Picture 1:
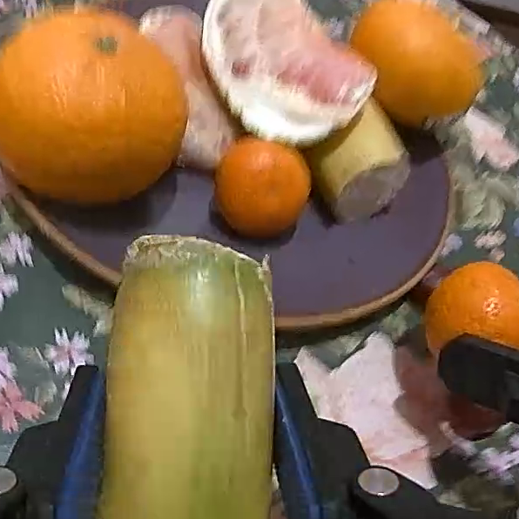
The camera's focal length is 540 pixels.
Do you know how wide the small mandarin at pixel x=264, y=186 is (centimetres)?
around 3.4 centimeters
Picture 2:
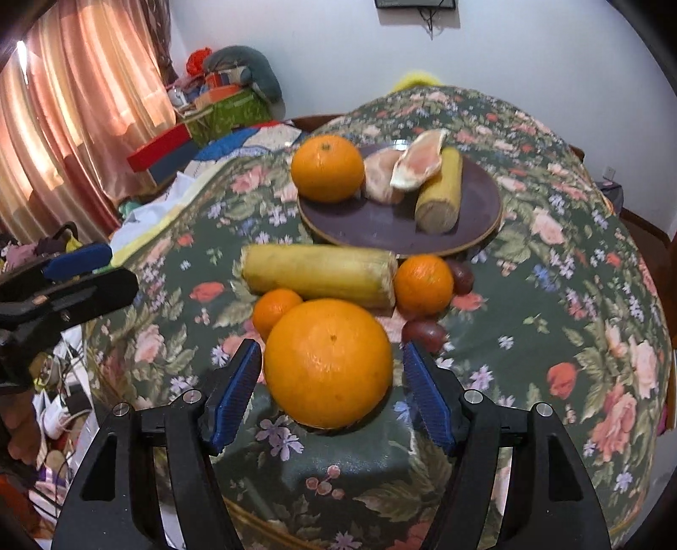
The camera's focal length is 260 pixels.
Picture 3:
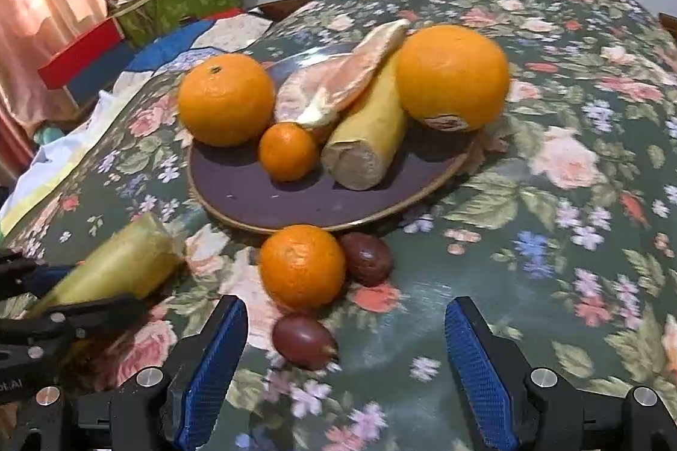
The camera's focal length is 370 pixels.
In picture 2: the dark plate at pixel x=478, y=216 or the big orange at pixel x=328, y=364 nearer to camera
the big orange
